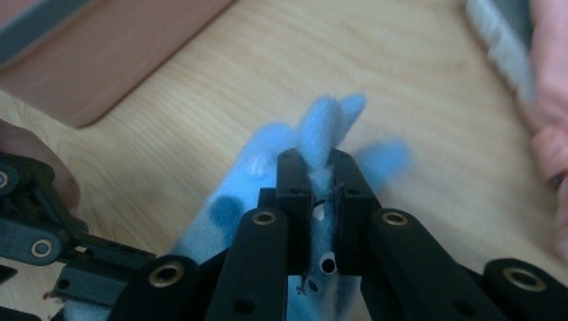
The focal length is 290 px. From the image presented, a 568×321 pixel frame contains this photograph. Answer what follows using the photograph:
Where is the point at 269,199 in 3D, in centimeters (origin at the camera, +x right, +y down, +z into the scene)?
(-0.4, 1.2, 8.5)

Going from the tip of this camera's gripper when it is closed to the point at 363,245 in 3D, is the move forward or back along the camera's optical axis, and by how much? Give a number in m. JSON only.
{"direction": "back", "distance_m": 0.039}

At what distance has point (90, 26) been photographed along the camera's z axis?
0.20 meters

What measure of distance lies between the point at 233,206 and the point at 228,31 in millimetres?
216

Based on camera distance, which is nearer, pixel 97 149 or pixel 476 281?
pixel 476 281

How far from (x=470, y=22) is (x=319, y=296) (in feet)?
0.70

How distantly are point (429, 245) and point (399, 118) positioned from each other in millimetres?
133

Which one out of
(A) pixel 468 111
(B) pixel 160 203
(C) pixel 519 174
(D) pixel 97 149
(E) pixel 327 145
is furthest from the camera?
(D) pixel 97 149

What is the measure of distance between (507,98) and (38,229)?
22.3 centimetres

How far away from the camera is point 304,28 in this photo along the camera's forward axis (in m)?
0.24

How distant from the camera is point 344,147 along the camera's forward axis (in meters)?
0.18

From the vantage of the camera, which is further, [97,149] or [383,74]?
[97,149]

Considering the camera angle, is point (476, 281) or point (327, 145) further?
point (327, 145)

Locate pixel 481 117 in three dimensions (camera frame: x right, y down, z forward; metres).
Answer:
(0.113, -0.025, 0.165)

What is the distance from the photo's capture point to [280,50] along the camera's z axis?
0.24 metres

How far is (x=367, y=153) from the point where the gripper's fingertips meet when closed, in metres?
0.07

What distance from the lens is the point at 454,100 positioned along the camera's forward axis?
174 mm

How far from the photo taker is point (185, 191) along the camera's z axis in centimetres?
19.3

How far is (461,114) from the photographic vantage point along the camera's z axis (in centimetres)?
16.9

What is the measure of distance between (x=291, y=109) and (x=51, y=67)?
17.1 cm

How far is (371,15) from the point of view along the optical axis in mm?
229

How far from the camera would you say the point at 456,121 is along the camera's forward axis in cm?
16.8

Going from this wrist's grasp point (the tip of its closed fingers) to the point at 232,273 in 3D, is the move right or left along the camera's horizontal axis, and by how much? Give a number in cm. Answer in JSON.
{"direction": "left", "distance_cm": 1.8}

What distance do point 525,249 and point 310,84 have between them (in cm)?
15.3

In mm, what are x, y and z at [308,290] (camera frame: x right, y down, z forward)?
(7, 37, 81)

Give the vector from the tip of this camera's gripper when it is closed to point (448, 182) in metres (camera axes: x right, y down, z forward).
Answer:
(0.078, 0.005, 0.040)

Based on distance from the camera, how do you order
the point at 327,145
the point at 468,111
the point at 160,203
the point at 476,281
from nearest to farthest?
the point at 476,281 → the point at 327,145 → the point at 468,111 → the point at 160,203
